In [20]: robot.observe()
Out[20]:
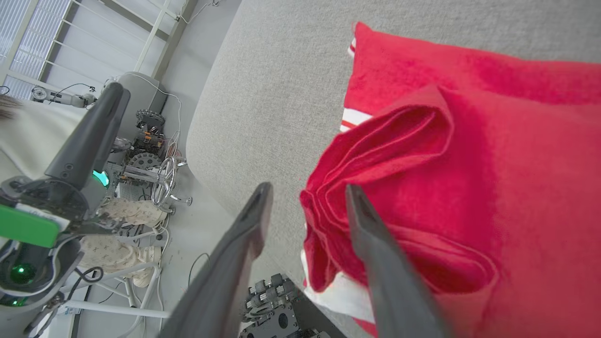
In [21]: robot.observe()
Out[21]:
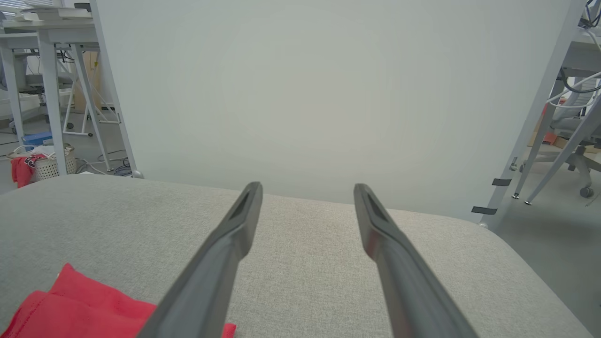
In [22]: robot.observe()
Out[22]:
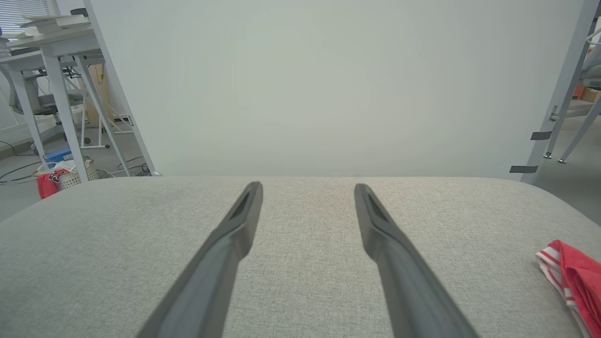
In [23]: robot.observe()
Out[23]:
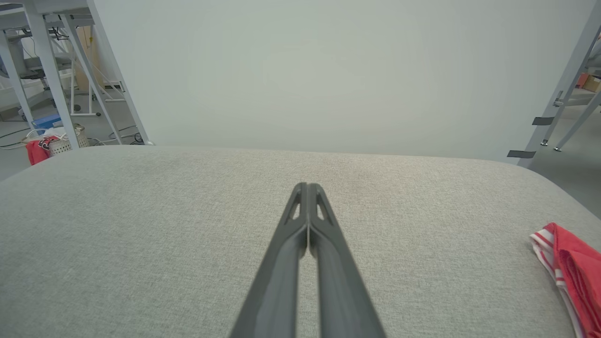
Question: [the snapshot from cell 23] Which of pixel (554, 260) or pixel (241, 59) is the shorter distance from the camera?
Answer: pixel (554, 260)

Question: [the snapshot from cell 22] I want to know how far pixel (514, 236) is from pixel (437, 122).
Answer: 14.0 in

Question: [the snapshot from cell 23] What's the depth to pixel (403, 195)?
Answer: 12.9 in

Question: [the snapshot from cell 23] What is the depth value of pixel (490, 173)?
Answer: 15.1 in

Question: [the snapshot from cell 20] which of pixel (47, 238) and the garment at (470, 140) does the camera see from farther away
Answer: pixel (47, 238)

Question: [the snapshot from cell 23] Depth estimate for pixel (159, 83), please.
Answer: 27.2 in

